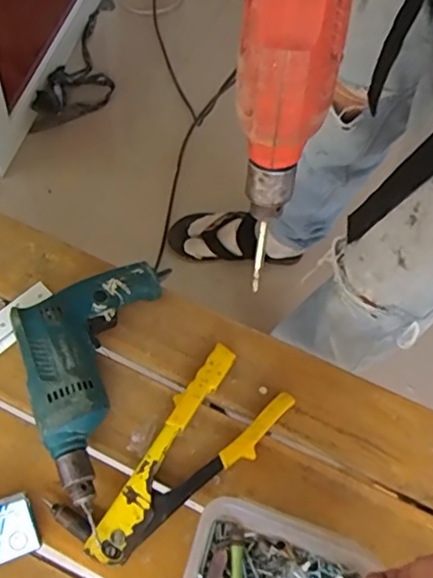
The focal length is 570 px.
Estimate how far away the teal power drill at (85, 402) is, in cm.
59.8
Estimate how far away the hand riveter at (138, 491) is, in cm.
57.6
